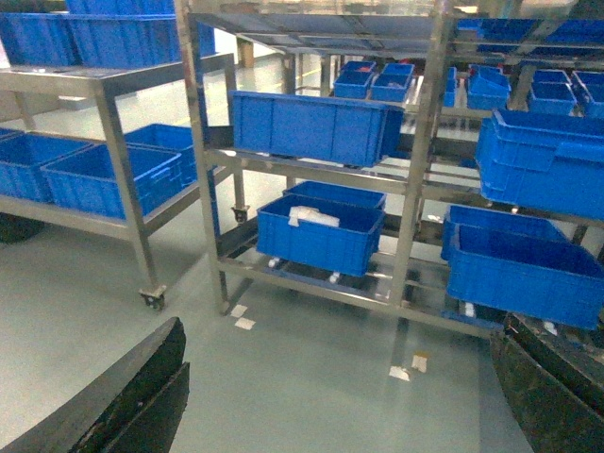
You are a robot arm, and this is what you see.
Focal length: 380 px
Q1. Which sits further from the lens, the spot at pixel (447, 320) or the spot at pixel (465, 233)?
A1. The farther one is the spot at pixel (465, 233).

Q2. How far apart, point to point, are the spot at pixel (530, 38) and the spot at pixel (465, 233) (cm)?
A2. roughly 70.0 centimeters

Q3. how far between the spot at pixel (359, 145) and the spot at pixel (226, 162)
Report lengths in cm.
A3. Close to 40.3 centimeters.

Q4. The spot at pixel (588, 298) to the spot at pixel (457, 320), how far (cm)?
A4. Around 37.1 centimeters.

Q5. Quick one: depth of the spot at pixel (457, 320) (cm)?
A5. Roughly 116.1 centimeters from the viewpoint.

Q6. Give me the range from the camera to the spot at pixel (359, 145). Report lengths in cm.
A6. Around 105.1 centimeters.

